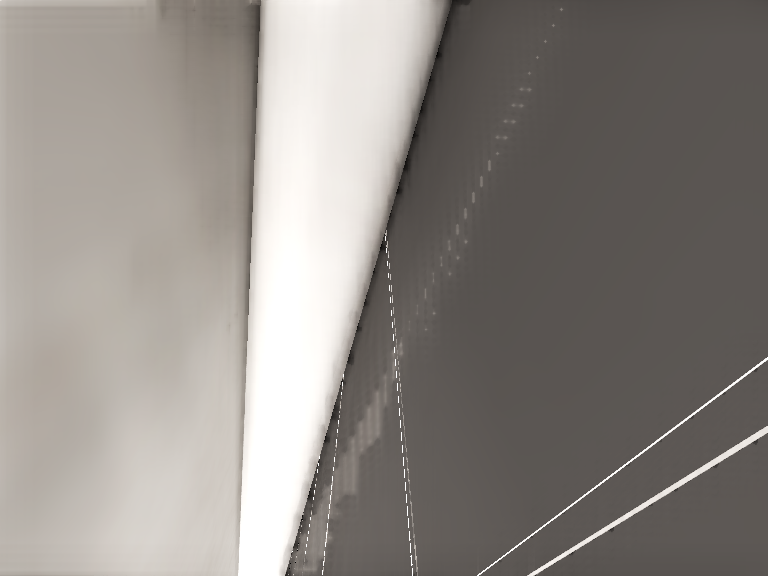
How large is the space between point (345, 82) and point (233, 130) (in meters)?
0.087

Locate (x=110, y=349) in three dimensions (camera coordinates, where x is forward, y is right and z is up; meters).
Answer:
(0.123, -0.111, -0.025)

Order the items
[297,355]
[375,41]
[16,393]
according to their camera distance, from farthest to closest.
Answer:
[297,355] → [375,41] → [16,393]

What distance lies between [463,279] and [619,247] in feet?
0.161

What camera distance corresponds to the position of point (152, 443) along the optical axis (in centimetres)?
17.6

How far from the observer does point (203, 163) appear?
166 millimetres

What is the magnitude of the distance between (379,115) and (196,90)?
0.419 feet

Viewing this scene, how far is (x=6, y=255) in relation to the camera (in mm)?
77

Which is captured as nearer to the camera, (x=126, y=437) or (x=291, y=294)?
(x=126, y=437)

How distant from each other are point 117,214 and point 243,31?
0.143 meters

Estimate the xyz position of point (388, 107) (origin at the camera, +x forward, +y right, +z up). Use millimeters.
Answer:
(228, 3, 136)

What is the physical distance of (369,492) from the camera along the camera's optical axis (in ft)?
0.473

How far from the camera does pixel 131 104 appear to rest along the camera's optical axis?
0.107 m

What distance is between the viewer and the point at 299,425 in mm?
444

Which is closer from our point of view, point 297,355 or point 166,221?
point 166,221

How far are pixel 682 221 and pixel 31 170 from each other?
0.136 metres

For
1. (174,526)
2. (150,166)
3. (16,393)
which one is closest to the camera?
(16,393)

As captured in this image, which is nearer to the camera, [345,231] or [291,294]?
[345,231]

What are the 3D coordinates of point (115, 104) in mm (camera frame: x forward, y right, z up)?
(101, -89, 61)

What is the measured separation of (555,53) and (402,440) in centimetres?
12.3

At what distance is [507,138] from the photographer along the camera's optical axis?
0.267ft

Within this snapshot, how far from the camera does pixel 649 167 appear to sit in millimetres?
40

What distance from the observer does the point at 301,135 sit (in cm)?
23.7
